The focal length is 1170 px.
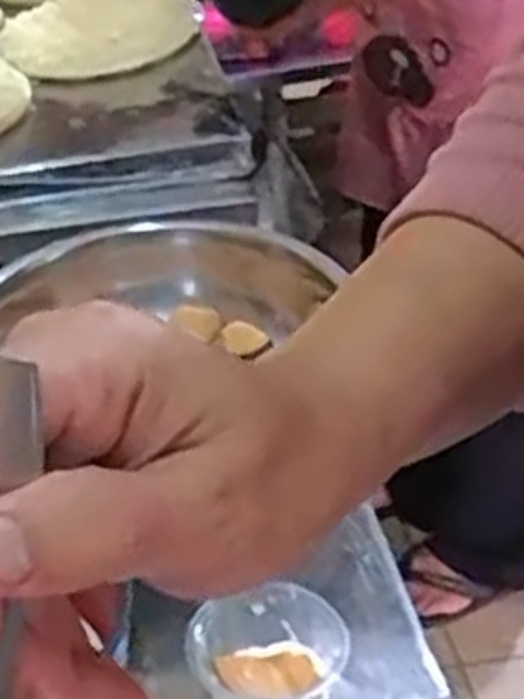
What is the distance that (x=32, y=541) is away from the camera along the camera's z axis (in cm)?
20.2

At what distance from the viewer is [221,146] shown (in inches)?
38.56

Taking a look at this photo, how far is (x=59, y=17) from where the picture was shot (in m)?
1.199

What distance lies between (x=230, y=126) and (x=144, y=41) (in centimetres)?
20.3

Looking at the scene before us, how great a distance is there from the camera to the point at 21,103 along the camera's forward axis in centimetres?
104.7

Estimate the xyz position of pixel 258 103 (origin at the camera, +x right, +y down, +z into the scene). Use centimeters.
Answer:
(-0.8, -38.1, 183.8)

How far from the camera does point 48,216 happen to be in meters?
0.956

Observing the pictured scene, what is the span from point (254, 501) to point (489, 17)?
0.965 meters

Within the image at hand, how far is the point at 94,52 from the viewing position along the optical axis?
1.118 m

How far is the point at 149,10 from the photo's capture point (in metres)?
1.170

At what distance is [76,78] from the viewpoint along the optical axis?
42.83 inches

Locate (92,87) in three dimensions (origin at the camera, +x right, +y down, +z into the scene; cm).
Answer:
(-15.7, -24.3, 107.8)

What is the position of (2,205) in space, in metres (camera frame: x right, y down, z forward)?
(-0.215, -0.120, 0.956)

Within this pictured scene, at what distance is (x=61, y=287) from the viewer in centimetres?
82.0
